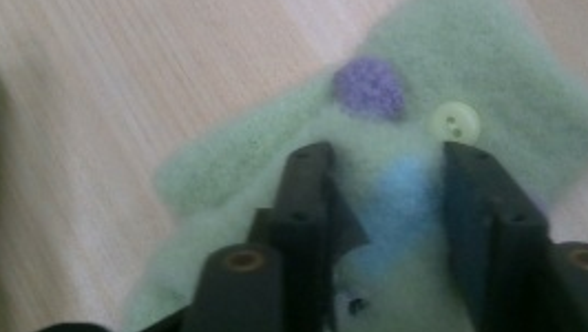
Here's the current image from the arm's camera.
Would cropping away the left half of the photo leave the pale yellow button at pixel (454,125) in it?
yes

If this photo were flipped top to bottom, which half would the plush toy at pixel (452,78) appear in, right or left?
right

Which side of centre, left or right, is the only one the pale yellow button at pixel (454,125) is absent from?
left

What sign is the plush toy's horizontal offset from centre if leftward counts as positive, positive or negative?
negative

